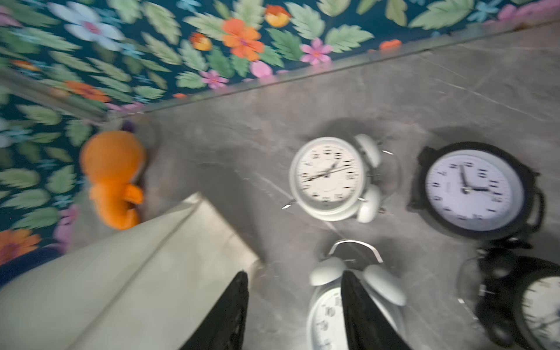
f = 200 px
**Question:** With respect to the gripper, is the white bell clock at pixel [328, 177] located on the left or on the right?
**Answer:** Right.

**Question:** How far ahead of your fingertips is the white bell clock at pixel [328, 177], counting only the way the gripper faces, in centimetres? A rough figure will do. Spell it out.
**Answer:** Eighteen centimetres.

